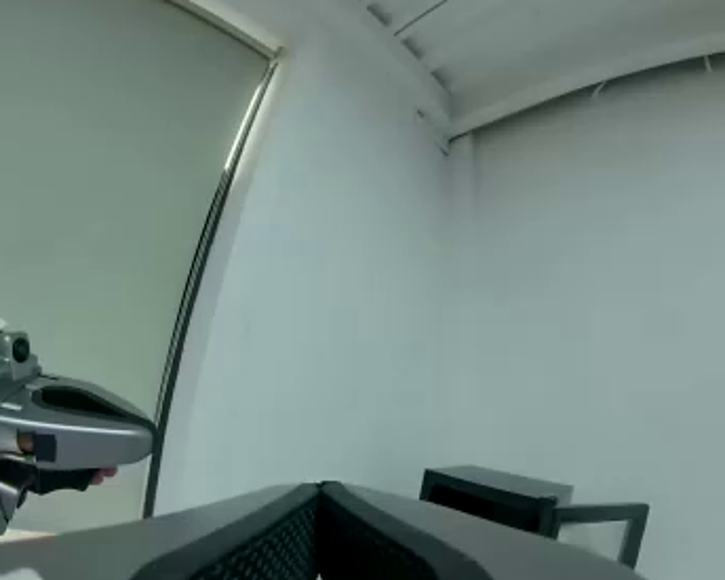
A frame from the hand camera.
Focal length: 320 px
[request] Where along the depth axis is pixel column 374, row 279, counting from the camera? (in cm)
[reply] 119.1
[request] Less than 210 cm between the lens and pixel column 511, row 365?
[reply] Yep.
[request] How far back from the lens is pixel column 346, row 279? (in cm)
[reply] 109.8
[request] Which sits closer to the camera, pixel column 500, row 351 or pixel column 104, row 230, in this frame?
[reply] pixel column 104, row 230
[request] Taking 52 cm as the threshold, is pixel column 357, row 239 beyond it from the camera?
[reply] Yep.
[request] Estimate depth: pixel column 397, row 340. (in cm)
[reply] 123.0
